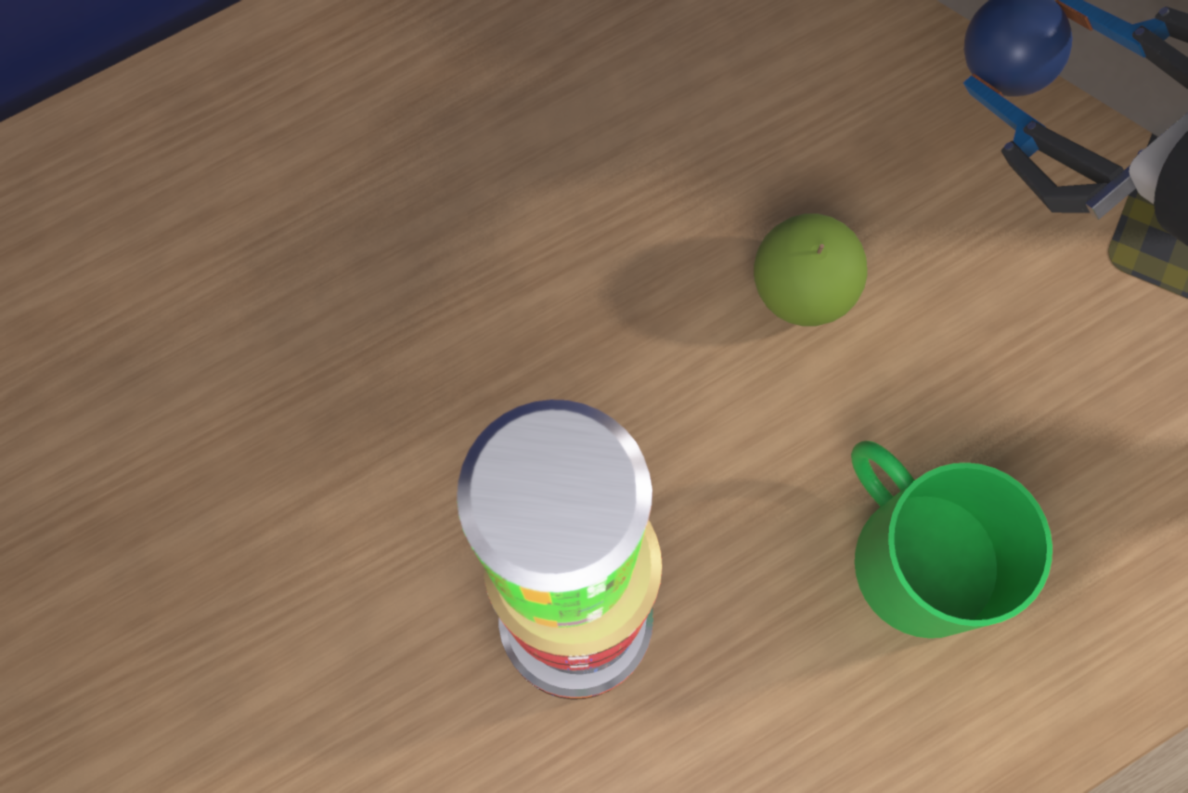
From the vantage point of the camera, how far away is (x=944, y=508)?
2.642 ft

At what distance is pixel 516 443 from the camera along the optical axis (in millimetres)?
360

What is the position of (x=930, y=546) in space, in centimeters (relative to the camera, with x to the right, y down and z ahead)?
(20.3, 9.1, 80.0)

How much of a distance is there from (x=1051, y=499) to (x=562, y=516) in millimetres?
541

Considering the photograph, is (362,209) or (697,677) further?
(362,209)

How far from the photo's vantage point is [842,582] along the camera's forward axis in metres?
0.798

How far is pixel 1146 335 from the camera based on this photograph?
83.7 centimetres

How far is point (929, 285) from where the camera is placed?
2.772ft

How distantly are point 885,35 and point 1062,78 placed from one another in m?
0.120

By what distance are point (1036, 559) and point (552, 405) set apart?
0.450 m

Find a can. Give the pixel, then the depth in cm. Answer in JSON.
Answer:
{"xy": [556, 509], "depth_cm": 35.5}

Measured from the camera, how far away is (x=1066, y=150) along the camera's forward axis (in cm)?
65.8

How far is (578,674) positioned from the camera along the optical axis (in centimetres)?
71.5

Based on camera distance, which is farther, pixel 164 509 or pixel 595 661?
pixel 164 509

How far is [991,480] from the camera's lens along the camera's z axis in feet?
2.404

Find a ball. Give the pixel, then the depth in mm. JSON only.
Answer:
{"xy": [1018, 45], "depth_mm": 700}

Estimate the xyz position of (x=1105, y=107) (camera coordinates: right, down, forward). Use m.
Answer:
(0.339, -0.192, 0.876)

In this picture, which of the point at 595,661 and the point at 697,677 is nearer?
the point at 595,661

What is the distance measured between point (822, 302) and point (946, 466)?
0.128 m
